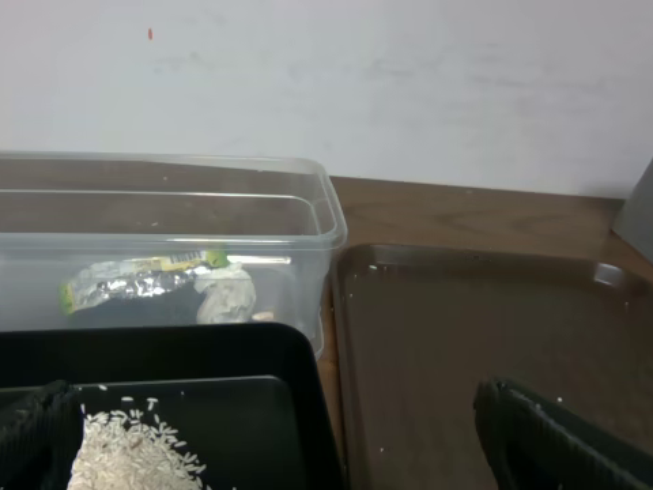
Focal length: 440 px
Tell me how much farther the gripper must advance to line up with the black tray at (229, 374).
0.159 metres.
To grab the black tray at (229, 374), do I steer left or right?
Left.
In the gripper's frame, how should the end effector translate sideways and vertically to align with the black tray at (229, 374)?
0.032 metres to the left, 0.137 metres down.
